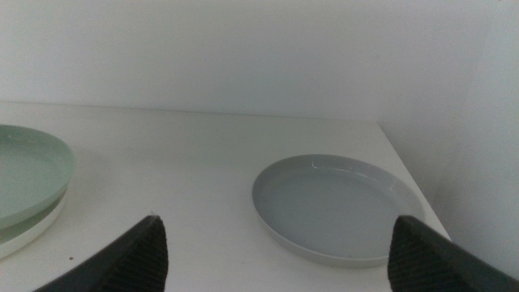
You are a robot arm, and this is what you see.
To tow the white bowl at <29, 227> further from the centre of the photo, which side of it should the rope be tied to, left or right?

left

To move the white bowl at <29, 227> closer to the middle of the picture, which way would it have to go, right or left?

right

